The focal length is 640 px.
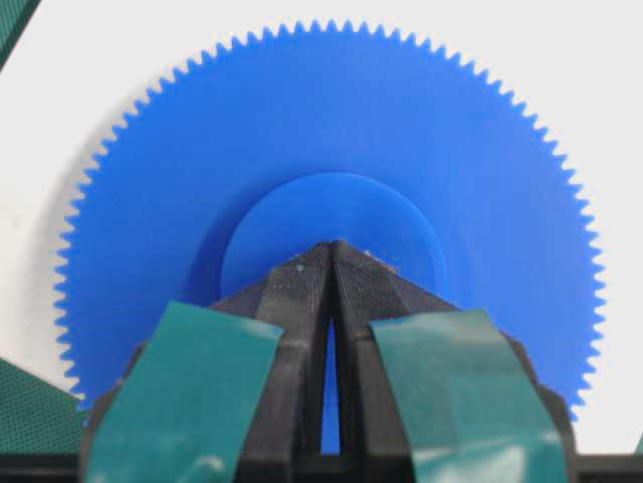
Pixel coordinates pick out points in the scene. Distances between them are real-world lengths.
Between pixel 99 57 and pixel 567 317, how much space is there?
137 mm

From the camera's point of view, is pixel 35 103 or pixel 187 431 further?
pixel 35 103

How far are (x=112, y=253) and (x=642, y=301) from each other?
136 millimetres

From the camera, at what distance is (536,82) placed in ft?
0.540

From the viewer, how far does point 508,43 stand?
165mm

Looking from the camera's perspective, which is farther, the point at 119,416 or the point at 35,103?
the point at 35,103

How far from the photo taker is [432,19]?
165 mm

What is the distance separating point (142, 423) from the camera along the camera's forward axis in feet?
0.220

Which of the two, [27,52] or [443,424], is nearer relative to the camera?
[443,424]

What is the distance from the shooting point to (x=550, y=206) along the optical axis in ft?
0.531

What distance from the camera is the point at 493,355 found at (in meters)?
0.079

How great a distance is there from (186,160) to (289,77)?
0.109ft

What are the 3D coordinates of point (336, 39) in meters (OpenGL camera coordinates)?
(0.006, 0.050, -0.161)

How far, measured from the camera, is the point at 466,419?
0.068m

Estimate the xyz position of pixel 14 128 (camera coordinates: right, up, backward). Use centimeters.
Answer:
(-7.8, 2.9, -16.8)

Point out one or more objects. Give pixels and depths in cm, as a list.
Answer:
- large gear [333, 121]: 16.1 cm

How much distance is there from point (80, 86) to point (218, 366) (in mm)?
116

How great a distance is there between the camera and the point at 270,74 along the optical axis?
6.33 inches
